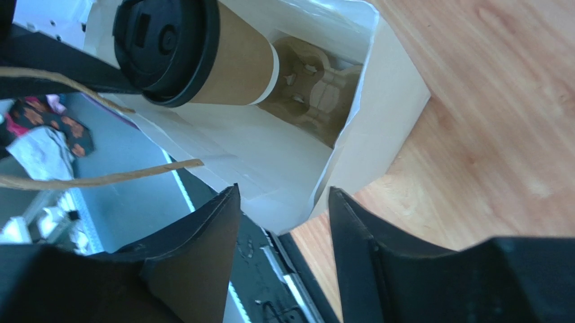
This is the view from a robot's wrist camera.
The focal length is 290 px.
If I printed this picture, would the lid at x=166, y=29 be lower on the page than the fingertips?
no
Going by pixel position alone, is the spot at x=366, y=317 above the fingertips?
no
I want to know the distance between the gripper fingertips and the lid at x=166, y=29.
12 centimeters
